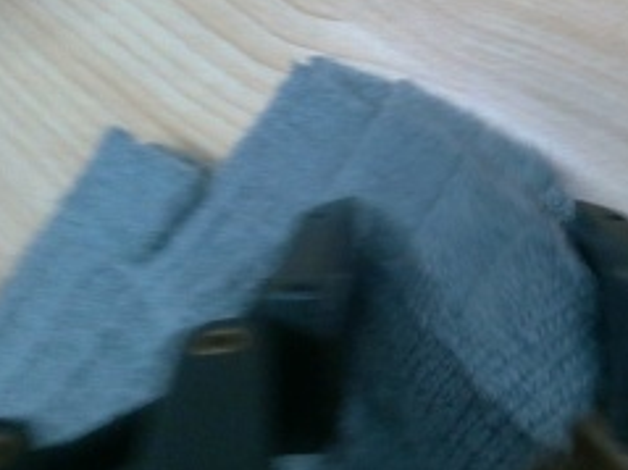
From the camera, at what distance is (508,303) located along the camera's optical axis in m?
0.079

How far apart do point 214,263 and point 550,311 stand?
0.057 metres

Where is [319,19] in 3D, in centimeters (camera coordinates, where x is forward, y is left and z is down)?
(15.3, -0.2, -5.8)

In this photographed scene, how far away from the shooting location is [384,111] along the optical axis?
10.6cm

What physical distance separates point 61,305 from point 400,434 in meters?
0.067

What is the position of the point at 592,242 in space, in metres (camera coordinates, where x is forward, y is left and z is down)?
(0.079, -0.041, 0.001)

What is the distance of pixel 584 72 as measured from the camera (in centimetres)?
12.0

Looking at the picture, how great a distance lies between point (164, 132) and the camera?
0.157 m

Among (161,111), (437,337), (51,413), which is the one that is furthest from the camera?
(161,111)

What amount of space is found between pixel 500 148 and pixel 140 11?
0.126 m

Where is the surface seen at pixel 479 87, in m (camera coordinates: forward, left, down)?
(0.128, -0.039, -0.034)

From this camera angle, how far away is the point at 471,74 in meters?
0.130

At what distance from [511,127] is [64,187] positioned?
0.379 ft

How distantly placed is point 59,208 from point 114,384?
0.040 metres

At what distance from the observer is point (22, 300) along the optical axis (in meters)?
0.119

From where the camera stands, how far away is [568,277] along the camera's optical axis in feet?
0.256

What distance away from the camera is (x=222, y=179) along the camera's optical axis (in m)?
0.112

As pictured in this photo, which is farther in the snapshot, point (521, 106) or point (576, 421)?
point (521, 106)

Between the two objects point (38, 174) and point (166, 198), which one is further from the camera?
point (38, 174)

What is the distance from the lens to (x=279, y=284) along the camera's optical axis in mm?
73

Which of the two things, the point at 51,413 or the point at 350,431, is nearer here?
the point at 350,431

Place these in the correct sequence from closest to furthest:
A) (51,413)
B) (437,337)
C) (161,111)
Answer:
(437,337) → (51,413) → (161,111)
